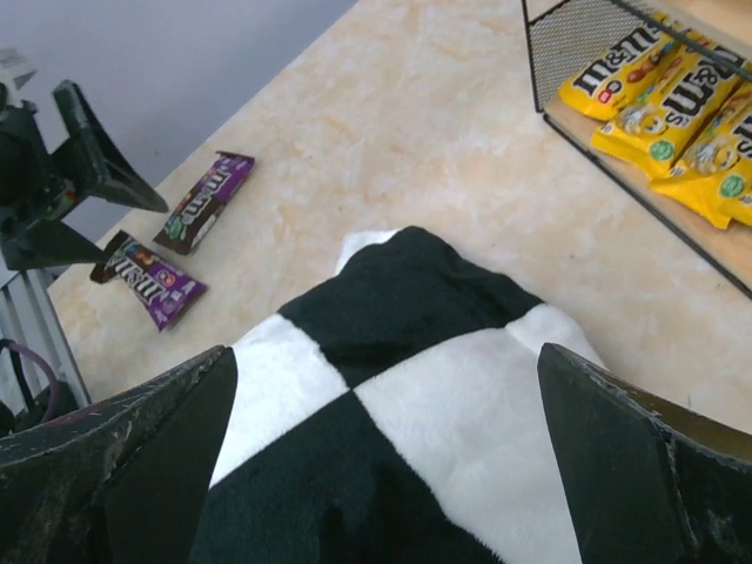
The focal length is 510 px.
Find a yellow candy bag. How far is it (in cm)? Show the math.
Position in the image: (648, 134)
Endpoints: (642, 93), (695, 134)
Size in pixels = √((695 - 642)² + (134 - 93)²) = 67 px
True size ≈ 5.0 cm
Depth = focal length · true size / size in pixels = 510 · 5.0 / 67 = 38.1 cm
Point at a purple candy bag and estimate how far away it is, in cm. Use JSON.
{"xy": [167, 288], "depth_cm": 50.7}
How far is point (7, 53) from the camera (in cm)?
40.7
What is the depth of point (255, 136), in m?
0.599
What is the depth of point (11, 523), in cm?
6.1
